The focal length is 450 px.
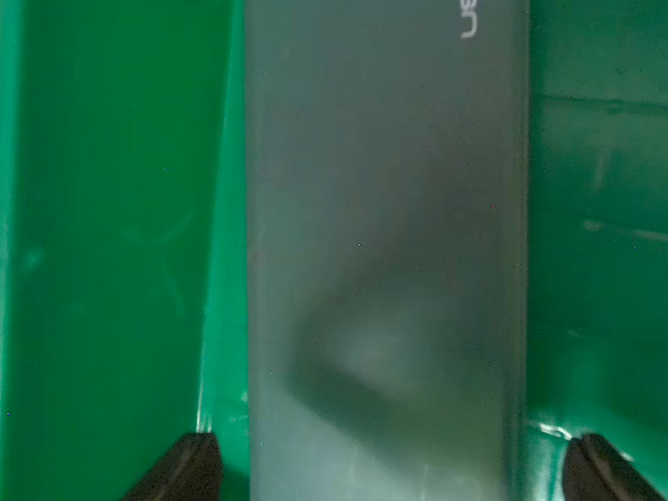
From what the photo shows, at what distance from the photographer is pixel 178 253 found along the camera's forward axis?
0.160 m

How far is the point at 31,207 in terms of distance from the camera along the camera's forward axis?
0.126 meters

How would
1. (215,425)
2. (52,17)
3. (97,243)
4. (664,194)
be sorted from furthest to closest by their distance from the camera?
1. (215,425)
2. (97,243)
3. (52,17)
4. (664,194)

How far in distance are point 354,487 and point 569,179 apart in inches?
3.56

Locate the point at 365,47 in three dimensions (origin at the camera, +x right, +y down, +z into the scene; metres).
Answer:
(0.008, -0.045, 0.104)

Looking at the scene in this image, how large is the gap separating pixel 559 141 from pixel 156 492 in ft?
0.362

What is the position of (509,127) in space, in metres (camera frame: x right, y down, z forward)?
(0.038, -0.024, 0.090)

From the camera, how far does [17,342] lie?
0.132 metres

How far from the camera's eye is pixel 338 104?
110 mm

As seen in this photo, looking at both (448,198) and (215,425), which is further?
(215,425)

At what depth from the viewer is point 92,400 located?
150 mm

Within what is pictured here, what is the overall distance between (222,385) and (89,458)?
4.0cm

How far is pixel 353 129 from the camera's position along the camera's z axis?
10.8cm

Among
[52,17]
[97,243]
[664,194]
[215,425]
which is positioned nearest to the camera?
[664,194]

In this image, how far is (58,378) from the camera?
14.1 centimetres

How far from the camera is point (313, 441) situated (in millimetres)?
125

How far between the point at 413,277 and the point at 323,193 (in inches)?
1.17

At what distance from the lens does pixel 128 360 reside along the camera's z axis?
0.155 m

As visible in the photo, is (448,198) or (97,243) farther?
(97,243)

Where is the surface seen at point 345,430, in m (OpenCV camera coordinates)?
(0.004, 0.042, 0.120)

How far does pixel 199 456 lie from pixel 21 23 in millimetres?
101

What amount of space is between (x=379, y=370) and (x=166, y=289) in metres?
0.081

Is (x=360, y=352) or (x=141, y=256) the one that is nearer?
(x=360, y=352)
